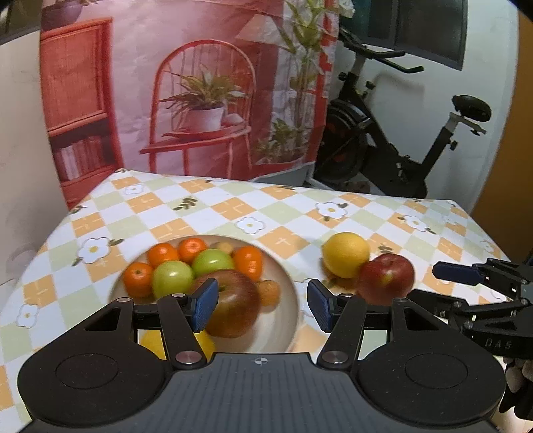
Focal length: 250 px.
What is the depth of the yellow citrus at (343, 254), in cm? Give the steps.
Actual size: about 5.4 cm
Edges: (330, 271), (359, 236)
Apparent size = sqrt((359 - 330)^2 + (271 - 236)^2) = 45 px
Distance from the camera = focal length * actual size / apparent size = 250 * 5.4 / 45 = 30.0 cm
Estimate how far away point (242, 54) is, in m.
0.736
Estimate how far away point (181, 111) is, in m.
0.720
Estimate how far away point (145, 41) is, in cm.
50.4
